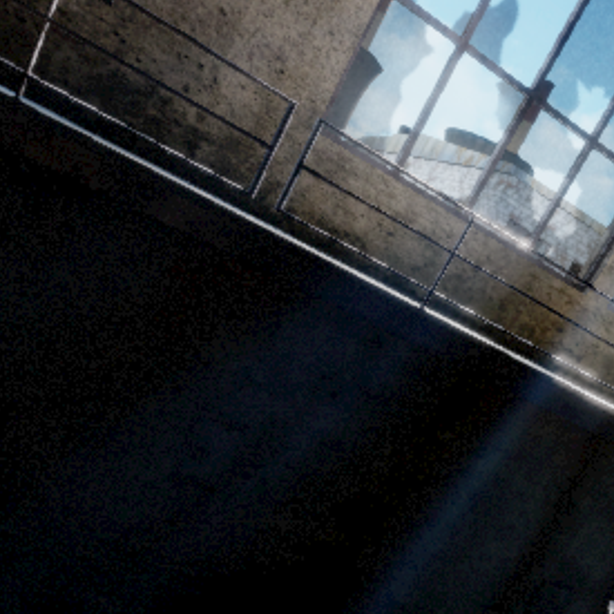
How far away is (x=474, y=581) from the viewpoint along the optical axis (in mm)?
9103

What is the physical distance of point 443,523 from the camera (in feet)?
28.3

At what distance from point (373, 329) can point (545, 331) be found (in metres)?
2.15

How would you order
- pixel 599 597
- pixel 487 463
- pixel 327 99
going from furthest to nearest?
pixel 599 597, pixel 487 463, pixel 327 99

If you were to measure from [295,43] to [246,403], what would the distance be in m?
3.32

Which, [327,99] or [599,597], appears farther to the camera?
[599,597]

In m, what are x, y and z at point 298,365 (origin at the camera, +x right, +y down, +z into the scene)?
(-0.10, 0.64, 7.38)

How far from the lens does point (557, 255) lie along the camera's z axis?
36135 mm

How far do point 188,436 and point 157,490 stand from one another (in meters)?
0.68

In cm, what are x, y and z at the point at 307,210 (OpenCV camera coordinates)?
(-2, -84, 699)

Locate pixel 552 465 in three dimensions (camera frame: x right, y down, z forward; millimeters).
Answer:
(3068, 2040, 8974)

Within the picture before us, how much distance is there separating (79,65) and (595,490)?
782 centimetres

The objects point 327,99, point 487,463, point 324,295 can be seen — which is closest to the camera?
point 324,295

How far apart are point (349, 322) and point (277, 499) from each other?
6.93 ft

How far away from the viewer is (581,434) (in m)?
8.99

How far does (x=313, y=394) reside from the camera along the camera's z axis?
7535mm

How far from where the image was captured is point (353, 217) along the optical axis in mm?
7176

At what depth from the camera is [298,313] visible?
7230mm

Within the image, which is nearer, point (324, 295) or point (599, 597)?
point (324, 295)

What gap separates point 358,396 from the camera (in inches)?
304

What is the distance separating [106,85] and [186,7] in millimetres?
894

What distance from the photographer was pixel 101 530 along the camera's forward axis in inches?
279
